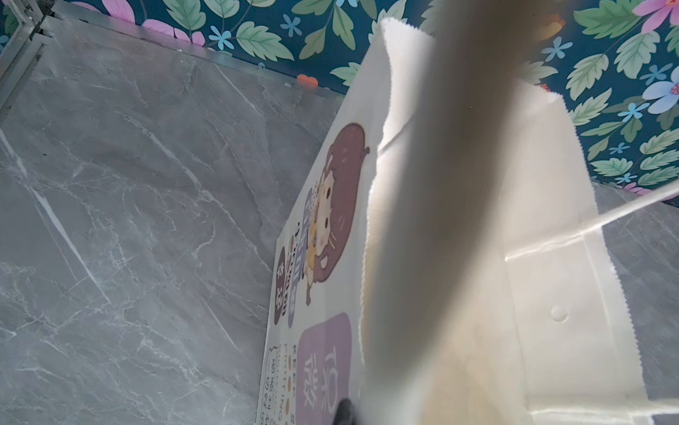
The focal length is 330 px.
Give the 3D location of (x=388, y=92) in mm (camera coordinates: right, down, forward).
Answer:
(19, -43, 127)

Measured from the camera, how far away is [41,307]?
0.300 m

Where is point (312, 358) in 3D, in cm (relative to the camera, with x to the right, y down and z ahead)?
(-1.2, 5.9, 13.8)

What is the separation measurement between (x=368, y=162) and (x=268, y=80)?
398 millimetres

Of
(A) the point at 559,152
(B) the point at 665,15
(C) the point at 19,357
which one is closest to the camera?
(A) the point at 559,152

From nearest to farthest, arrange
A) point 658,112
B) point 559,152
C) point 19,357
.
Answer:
point 559,152 → point 19,357 → point 658,112

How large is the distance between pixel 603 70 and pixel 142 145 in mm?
599

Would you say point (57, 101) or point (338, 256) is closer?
point (338, 256)

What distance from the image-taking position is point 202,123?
41.5 cm

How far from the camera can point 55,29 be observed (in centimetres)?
42.5

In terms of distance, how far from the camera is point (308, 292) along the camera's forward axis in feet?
0.531

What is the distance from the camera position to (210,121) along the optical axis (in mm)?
419

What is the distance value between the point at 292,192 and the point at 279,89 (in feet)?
0.500

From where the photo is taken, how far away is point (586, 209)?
0.500 feet

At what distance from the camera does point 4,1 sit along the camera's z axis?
0.426 meters

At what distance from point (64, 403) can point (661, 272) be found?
33.44 inches

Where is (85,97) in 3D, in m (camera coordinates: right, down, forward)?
(-0.283, -0.119, 0.388)

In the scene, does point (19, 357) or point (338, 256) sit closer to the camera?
point (338, 256)

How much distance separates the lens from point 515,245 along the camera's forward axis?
0.169 meters

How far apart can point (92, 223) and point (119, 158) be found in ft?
0.241

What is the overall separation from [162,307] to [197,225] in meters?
0.085

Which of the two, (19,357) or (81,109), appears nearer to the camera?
(19,357)

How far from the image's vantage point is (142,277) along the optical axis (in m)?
0.330
